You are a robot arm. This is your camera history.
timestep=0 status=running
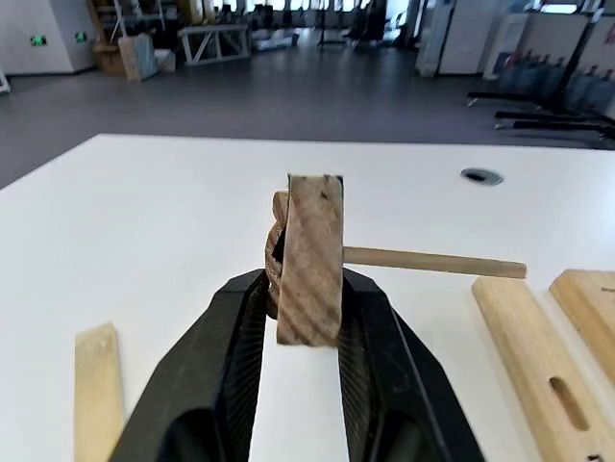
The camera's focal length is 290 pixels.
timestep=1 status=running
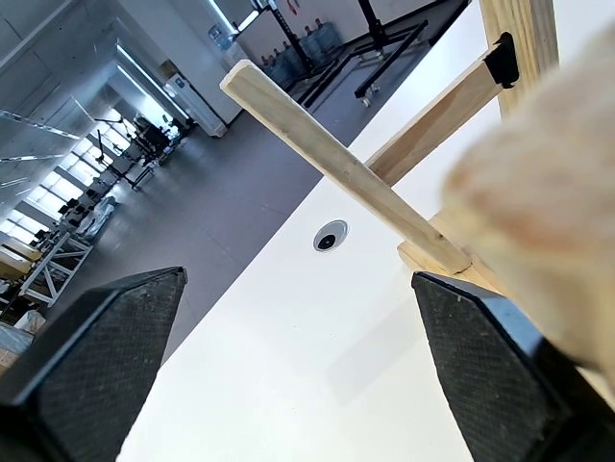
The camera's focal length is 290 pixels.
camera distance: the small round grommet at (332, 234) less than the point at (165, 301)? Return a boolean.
False
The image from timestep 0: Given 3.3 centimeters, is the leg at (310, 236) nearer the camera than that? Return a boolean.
False
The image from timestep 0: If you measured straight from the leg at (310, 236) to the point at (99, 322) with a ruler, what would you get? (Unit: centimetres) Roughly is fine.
22
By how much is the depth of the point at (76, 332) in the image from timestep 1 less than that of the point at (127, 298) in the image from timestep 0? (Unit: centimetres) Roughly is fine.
17
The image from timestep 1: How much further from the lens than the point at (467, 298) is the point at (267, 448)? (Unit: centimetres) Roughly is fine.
19
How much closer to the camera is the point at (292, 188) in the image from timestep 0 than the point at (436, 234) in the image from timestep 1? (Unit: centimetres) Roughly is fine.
13
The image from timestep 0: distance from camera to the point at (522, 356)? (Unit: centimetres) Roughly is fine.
19
